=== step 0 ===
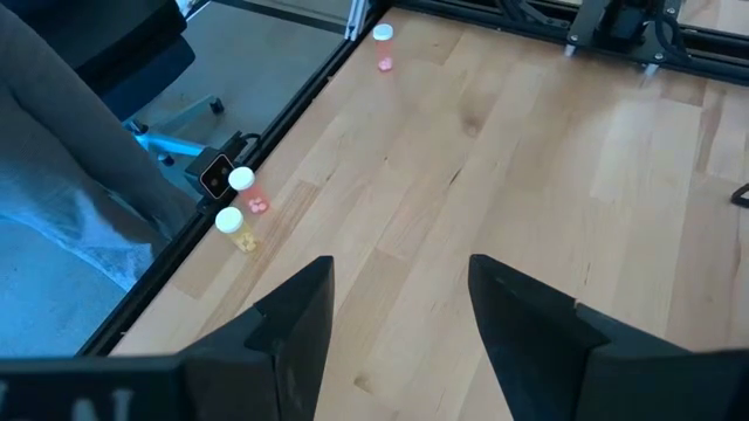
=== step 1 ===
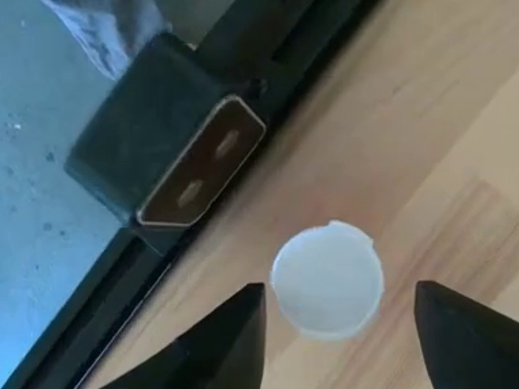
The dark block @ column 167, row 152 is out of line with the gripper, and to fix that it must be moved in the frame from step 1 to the right.
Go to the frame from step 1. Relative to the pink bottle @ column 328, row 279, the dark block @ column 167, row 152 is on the left in the image.
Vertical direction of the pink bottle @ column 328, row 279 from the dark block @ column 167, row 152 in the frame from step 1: down
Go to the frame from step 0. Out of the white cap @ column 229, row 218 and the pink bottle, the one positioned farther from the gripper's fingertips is the pink bottle.
